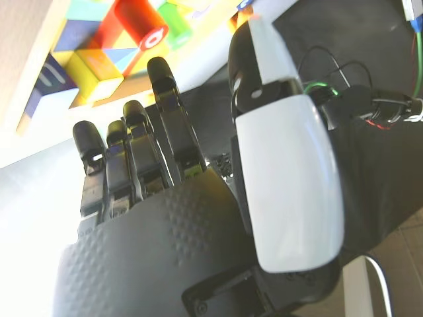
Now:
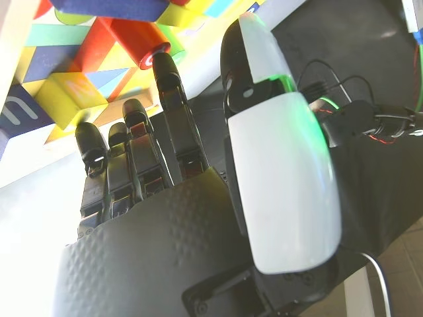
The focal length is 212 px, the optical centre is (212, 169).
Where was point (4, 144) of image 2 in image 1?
[37, 102]
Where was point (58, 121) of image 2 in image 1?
[81, 89]
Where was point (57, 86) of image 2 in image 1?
[80, 61]
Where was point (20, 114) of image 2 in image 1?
[51, 78]
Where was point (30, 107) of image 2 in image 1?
[59, 74]
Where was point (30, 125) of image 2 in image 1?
[59, 88]
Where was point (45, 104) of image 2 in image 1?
[71, 72]
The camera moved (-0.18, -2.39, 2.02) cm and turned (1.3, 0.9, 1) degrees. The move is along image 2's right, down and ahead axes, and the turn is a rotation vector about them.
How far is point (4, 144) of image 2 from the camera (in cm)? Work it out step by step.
Match in image 1: (37, 102)
Lens distortion: too large to triangulate
Estimated depth ≈ 10.5 cm
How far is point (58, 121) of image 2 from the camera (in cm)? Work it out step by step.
Match in image 1: (81, 89)
Lens distortion: too large to triangulate
Estimated depth ≈ 12.9 cm
